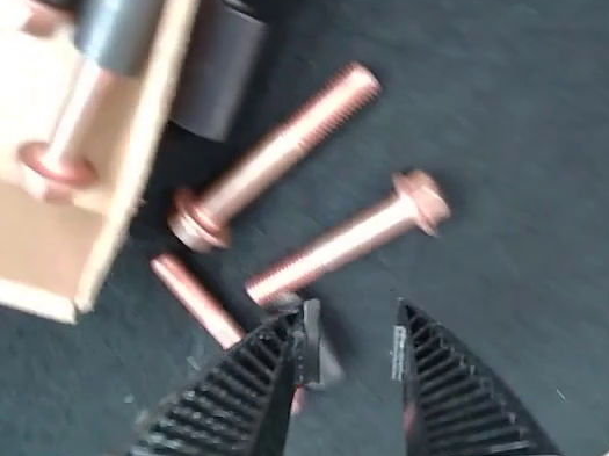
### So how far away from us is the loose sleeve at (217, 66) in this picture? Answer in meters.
0.140 meters

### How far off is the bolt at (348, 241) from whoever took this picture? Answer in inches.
6.6 inches

